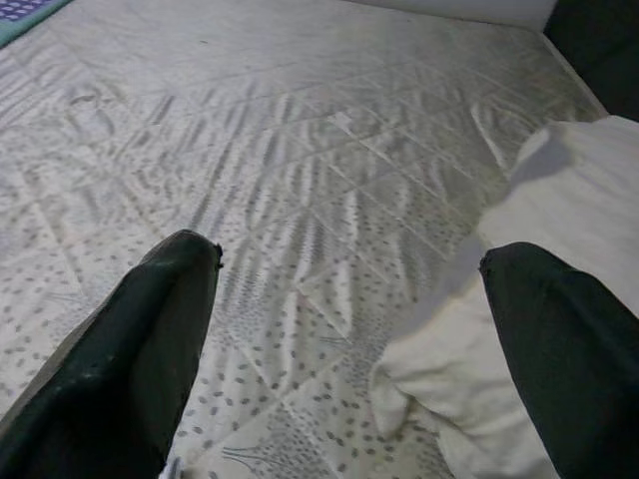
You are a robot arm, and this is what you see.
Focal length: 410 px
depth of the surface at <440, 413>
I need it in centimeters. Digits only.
34.1
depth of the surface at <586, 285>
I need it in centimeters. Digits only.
7.4
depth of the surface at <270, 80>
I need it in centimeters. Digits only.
78.4
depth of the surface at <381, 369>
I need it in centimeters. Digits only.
37.5
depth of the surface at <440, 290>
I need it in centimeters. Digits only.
39.4
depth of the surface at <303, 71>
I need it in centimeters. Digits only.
82.4
